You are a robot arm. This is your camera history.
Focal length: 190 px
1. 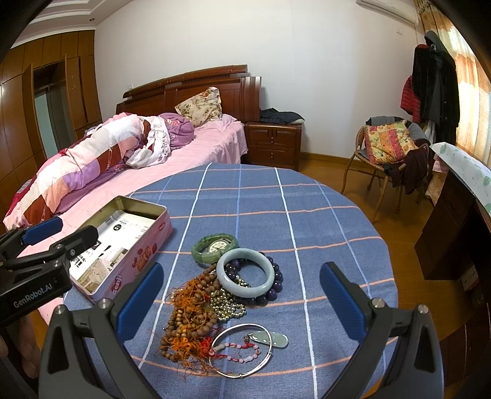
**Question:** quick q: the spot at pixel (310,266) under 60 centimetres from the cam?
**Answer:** Yes.

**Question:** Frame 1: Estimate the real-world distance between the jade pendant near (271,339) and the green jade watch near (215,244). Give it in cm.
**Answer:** Approx. 16.0 centimetres.

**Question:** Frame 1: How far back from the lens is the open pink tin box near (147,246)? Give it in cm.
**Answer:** Approx. 26.0 centimetres.

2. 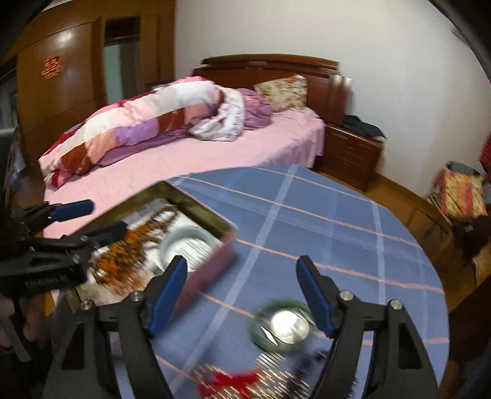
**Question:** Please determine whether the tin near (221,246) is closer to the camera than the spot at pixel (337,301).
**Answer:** No.

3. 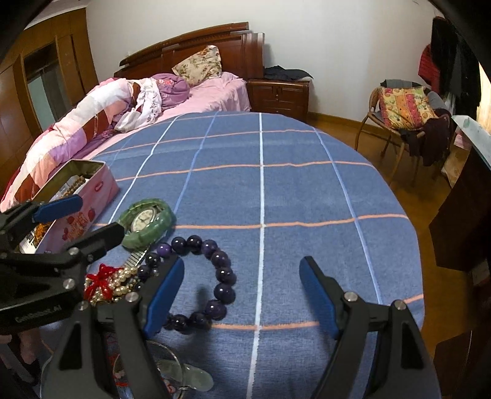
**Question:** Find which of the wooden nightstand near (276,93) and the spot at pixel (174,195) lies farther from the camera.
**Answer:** The wooden nightstand near (276,93).

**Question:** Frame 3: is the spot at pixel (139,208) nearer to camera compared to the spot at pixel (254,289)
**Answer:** No.

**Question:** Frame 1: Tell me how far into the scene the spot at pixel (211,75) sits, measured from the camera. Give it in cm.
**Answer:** Approx. 158.6 centimetres.

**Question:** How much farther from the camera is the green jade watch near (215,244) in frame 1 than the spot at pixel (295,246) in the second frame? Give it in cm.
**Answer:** 3.8 centimetres.

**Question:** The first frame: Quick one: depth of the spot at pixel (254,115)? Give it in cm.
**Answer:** Approx. 165.6 centimetres.

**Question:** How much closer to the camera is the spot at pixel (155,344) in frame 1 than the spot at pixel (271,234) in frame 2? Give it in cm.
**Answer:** 9.4 centimetres.

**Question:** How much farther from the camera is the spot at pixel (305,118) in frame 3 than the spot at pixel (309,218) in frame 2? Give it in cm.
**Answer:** 112.4 centimetres.

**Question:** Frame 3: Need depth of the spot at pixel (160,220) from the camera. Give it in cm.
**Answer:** Approx. 16.5 centimetres.

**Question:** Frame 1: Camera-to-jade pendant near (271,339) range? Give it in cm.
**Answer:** Approx. 16.6 centimetres.

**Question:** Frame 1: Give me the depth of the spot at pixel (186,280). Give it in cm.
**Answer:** Approx. 24.3 centimetres.

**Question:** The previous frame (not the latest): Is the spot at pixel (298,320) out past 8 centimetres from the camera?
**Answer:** Yes.

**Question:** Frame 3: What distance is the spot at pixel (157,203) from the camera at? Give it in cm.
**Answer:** Approx. 18.1 centimetres.

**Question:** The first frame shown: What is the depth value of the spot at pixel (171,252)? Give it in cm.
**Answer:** Approx. 28.4 centimetres.

